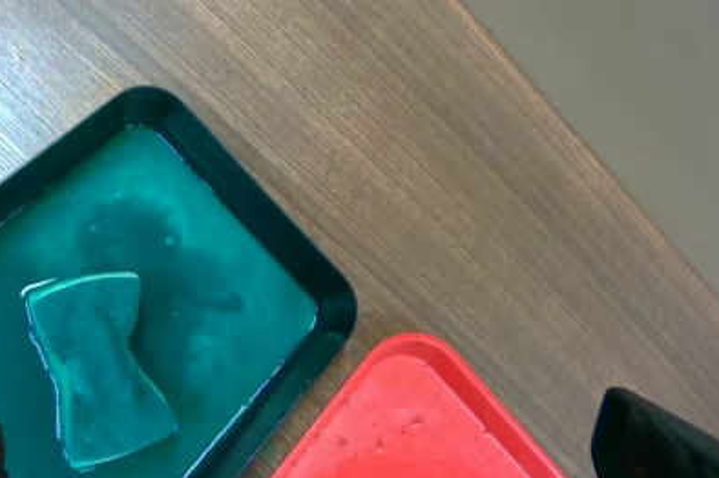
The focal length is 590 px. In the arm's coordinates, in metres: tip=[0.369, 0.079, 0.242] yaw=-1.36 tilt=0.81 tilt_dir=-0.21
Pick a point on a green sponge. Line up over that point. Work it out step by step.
Green sponge: at (114, 415)
Going straight down, the gripper lands at: (119, 388)
Error right in the image ~ -0.002 m
Error up in the image ~ -0.013 m
Image right, in the arm's axes = (cos(yaw), sin(yaw)) = (cos(-1.36), sin(-1.36)) = (0.209, -0.978)
Image up, in the arm's axes = (-sin(yaw), cos(yaw)) = (0.978, 0.209)
Move = error right * image right + error up * image up = -0.002 * (0.209, -0.978) + (-0.013) * (0.978, 0.209) = (-0.013, -0.001) m
New position = tip + move = (0.369, 0.079) + (-0.013, -0.001) = (0.356, 0.078) m
Length of the move = sqrt((-0.013)**2 + (-0.001)**2) = 0.013 m
Lined up already (within 0.02 m)? 0.013 < 0.02, so yes
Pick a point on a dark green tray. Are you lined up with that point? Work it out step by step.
Dark green tray: at (135, 199)
Going straight down, the gripper lands at: (119, 388)
Error right in the image ~ 0.003 m
Error up in the image ~ 0.106 m
Image right, in the arm's axes = (cos(yaw), sin(yaw)) = (cos(-1.36), sin(-1.36)) = (0.209, -0.978)
Image up, in the arm's axes = (-sin(yaw), cos(yaw)) = (0.978, 0.209)
Move = error right * image right + error up * image up = 0.003 * (0.209, -0.978) + 0.106 * (0.978, 0.209) = (0.104, 0.019) m
New position = tip + move = (0.369, 0.079) + (0.104, 0.019) = (0.473, 0.098) m
Length of the move = sqrt(0.104**2 + 0.019**2) = 0.106 m
Lined up (within 0.02 m)? 0.106 >= 0.02, so no
